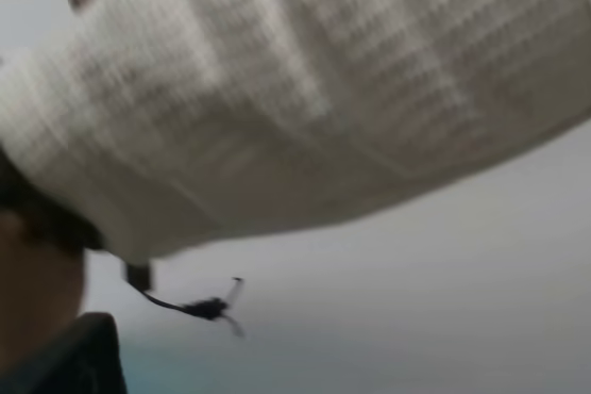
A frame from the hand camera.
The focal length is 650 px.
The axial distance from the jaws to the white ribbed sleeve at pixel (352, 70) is 7.4 cm.
